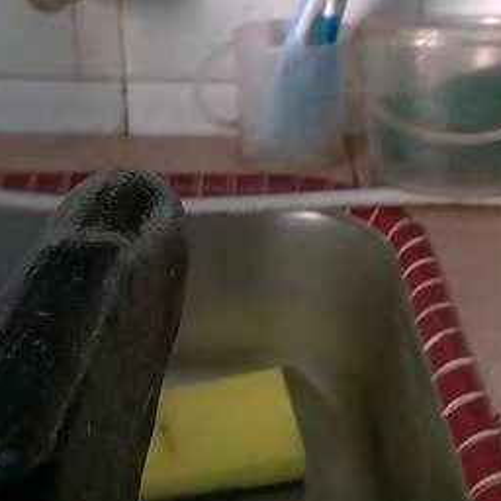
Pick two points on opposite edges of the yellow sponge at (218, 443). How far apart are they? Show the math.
Real size ≈ 6.6 cm
Edges: (209, 381), (226, 491)
Size in the image = sqrt((226 - 209)^2 + (491 - 381)^2) = 111 px
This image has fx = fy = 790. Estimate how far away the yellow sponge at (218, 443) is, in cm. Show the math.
Distance = focal length * real size / size in the image = 790 * 6.6 / 111 = 47.0 cm
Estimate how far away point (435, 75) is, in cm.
39.8
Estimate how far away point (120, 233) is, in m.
0.082
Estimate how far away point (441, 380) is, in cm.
30.7
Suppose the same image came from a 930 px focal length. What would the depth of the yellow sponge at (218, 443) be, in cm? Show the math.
Distance = focal length * real size / size in the image = 930 * 6.6 / 111 = 55.3 cm
